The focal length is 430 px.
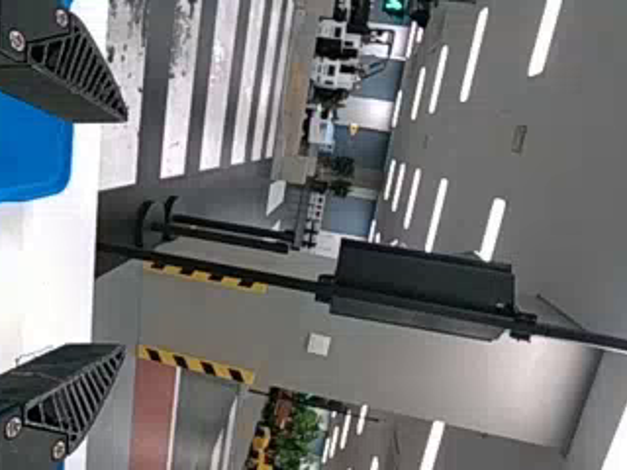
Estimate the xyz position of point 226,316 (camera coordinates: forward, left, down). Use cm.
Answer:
(251.7, 52.7, 48.9)

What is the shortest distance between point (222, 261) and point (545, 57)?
3220mm

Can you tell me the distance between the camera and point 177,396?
11.948ft

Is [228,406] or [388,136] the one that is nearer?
[228,406]

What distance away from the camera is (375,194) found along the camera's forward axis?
1233.3 centimetres

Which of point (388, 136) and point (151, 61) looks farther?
point (388, 136)

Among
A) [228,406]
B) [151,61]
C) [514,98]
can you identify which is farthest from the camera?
[228,406]

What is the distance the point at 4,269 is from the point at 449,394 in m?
2.49

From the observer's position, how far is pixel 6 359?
48.9 centimetres

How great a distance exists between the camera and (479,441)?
3632 mm

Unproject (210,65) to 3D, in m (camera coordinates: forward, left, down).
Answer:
(3.022, 0.752, -1.237)

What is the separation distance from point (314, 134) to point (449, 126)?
114.95 inches

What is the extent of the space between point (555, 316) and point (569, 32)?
2198 millimetres

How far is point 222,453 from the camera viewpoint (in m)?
6.02

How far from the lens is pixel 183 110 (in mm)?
2692

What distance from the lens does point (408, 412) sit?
8.345 feet

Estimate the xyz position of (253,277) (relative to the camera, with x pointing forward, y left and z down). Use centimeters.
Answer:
(172.1, 24.7, 17.2)

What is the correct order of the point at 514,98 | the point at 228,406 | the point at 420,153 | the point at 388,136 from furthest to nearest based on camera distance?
the point at 388,136 → the point at 420,153 → the point at 228,406 → the point at 514,98

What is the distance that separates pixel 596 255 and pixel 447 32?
21.670ft

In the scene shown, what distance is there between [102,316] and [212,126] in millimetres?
1785

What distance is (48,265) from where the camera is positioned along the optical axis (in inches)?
20.84

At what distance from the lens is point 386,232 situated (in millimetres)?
10612
